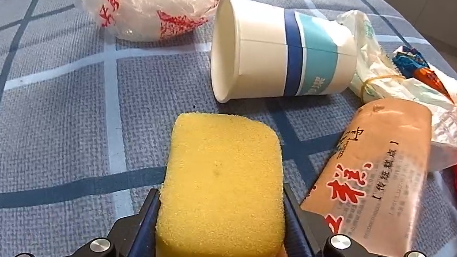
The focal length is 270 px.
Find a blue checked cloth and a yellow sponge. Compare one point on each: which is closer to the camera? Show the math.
Blue checked cloth: pixel (20, 128), depth ≈ 15.3 cm
Yellow sponge: pixel (220, 213), depth ≈ 10.1 cm
Compare the depths: 10.1 < 15.3
Answer: yellow sponge
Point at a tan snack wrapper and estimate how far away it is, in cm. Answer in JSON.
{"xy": [368, 188], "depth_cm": 11.2}
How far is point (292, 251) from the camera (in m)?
0.090
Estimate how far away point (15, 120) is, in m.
0.156
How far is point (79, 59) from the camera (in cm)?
19.1
